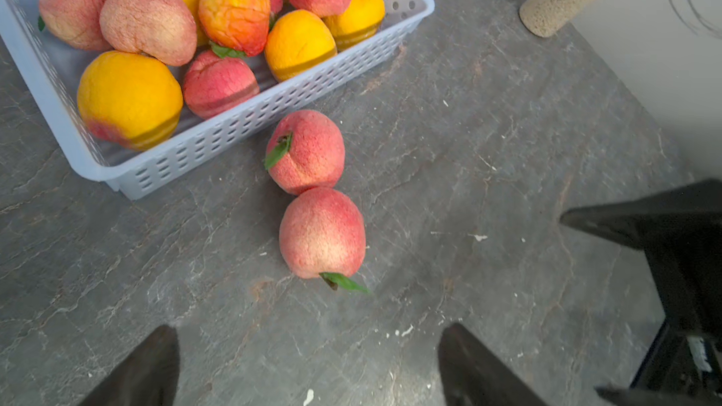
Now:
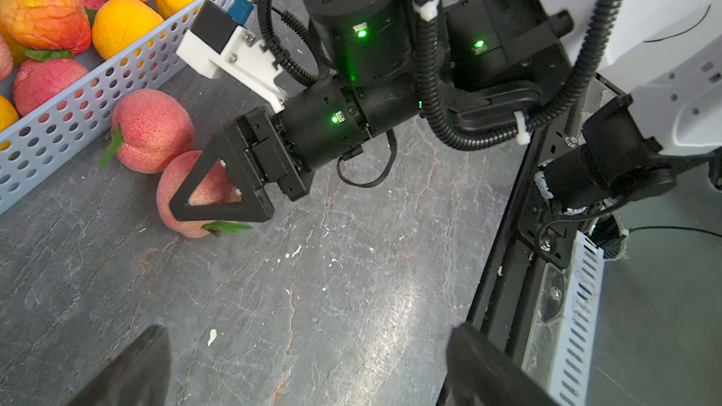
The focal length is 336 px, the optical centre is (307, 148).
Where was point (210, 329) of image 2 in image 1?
[309, 389]
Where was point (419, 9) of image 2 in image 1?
moved
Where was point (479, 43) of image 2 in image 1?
moved
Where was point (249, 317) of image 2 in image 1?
[348, 389]
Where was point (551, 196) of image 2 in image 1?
[708, 368]
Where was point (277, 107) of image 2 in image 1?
moved
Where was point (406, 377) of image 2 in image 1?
out of view
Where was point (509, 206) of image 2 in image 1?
[648, 358]
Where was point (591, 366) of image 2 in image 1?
out of view
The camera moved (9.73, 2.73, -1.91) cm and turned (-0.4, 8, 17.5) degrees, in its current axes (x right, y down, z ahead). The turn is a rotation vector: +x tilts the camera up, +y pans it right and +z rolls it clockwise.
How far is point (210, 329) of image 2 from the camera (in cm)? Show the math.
In image 1: (309, 389)
Lens distortion: small, but non-square pixels can throw off triangulation
Depth by eye ≈ 27.8 cm
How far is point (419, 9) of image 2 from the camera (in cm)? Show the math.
In image 1: it moved, so can't triangulate
Depth by eye ≈ 14.9 cm
